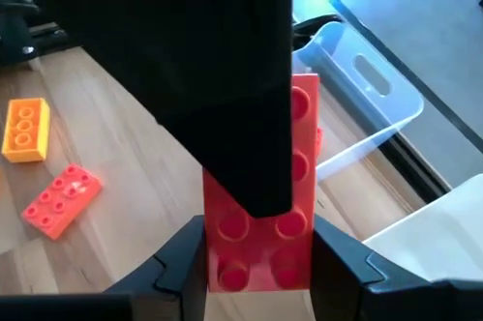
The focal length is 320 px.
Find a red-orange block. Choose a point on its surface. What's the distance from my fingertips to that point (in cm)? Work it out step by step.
Where the fingertips would meet: at (253, 227), depth ≈ 10.9 cm
Red-orange block: at (60, 202), depth ≈ 28.1 cm
Forward = object depth − fingertip depth = 28.1 − 10.9 = 17.2 cm
Right of the fingertips ≈ -15.7 cm
Down from the fingertips ≈ 0.7 cm
Distance = √(forward² + right² + down²) = √(17.2² + (-15.7)² + 0.7²) = 23.3 cm
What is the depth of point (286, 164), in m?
0.08
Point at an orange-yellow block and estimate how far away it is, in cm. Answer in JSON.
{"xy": [26, 133], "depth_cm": 30.8}
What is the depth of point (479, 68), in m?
1.72
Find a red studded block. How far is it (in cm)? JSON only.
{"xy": [258, 247], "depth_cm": 9.0}
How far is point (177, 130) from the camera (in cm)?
6.8
